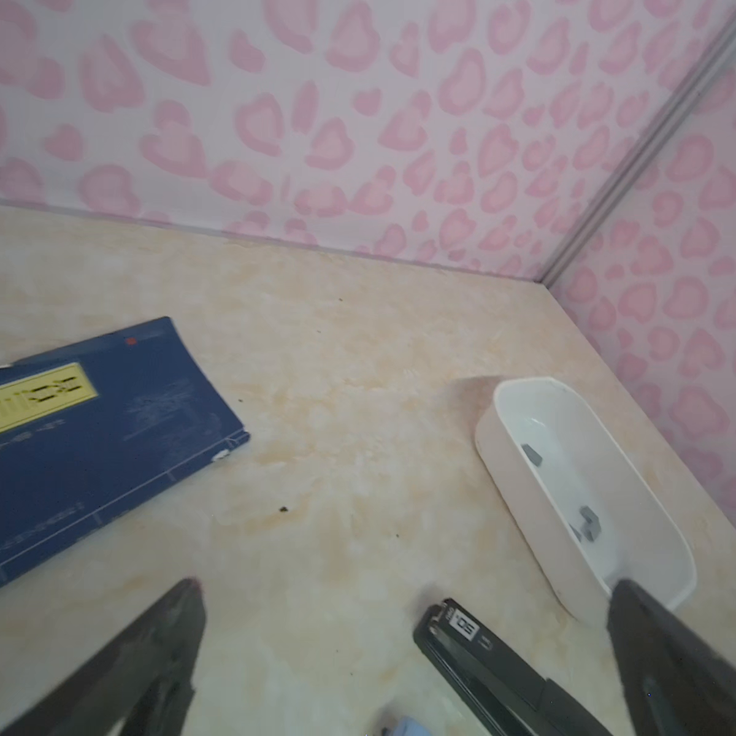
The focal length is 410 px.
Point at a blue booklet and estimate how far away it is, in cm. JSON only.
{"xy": [52, 446], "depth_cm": 27.9}
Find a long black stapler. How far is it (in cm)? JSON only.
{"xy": [491, 668], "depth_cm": 28.8}
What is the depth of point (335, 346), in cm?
48.2
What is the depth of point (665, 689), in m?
0.075
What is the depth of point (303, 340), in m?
0.467
